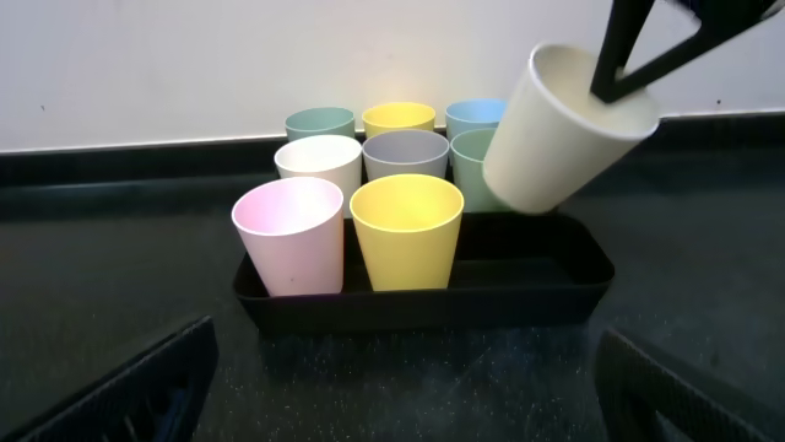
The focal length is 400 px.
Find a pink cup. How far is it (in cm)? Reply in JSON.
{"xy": [292, 233], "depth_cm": 24.9}
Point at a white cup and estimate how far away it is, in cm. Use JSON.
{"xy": [558, 133], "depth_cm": 20.4}
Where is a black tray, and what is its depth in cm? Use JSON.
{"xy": [539, 291], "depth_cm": 26.2}
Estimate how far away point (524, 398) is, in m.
0.240
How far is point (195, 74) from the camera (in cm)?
48.0
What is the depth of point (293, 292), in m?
0.281
